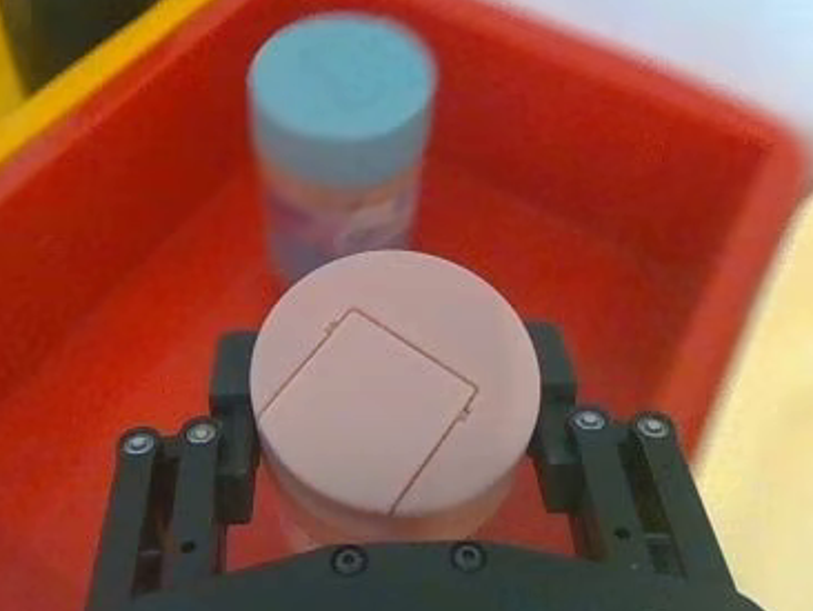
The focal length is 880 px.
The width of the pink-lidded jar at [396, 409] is 5.1 cm.
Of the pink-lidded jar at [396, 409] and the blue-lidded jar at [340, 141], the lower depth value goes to the pink-lidded jar.
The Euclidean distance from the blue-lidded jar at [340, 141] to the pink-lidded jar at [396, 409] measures 8.5 cm.
